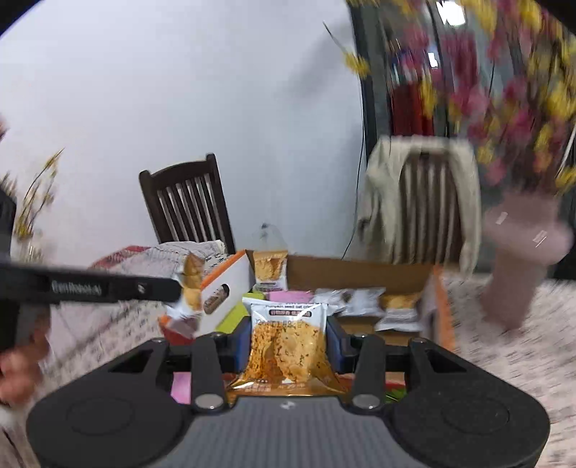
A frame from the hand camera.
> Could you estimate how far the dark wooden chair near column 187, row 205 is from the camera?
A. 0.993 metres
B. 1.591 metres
A
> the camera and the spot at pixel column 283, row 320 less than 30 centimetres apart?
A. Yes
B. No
A
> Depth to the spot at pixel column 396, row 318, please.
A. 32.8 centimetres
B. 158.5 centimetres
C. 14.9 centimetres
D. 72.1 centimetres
A
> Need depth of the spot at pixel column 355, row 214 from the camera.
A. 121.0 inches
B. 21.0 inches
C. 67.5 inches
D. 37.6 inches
C
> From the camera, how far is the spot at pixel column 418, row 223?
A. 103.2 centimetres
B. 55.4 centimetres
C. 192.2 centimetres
A
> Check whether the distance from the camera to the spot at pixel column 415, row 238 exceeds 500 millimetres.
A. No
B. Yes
B
